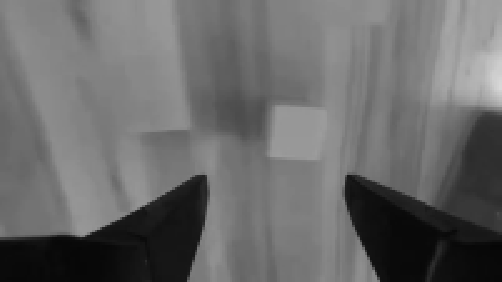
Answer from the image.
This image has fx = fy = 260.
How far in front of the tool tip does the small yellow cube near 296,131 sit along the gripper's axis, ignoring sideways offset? roughly 1.4 inches
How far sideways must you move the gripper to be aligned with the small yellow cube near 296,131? right by 0.4 inches
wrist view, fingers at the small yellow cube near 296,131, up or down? up
